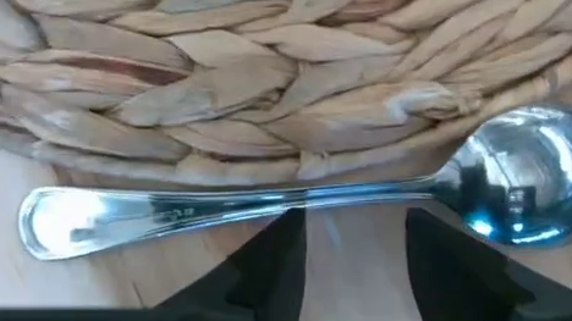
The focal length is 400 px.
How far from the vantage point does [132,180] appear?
0.12 metres

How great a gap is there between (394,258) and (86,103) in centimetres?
9.6

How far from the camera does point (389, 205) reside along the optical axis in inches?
4.25

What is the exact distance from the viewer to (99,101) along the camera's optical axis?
0.12 m

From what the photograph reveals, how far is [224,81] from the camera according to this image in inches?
4.43

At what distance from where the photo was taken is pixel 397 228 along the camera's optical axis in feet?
0.35

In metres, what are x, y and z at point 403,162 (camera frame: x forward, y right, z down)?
(0.108, 0.033, 0.001)

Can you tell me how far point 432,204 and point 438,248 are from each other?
0.03m

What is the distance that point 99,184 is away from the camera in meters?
0.12

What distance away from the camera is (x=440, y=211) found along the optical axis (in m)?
0.11

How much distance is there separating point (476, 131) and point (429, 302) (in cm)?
4.7

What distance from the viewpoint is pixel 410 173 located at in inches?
4.24

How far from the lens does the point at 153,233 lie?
0.11 metres

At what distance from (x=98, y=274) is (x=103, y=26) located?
0.07m

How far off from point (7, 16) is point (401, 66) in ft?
0.37

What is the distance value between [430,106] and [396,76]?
1.3 cm

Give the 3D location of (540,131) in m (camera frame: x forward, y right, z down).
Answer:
(0.099, 0.067, -0.008)

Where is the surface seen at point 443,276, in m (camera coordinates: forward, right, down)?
(0.079, 0.032, 0.024)
